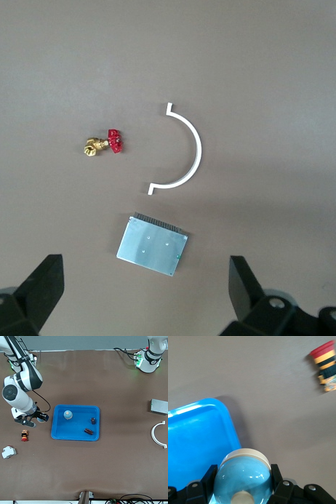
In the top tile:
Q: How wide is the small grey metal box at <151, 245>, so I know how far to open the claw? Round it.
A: 13 cm.
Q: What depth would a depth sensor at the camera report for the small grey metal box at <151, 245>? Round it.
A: 60 cm.
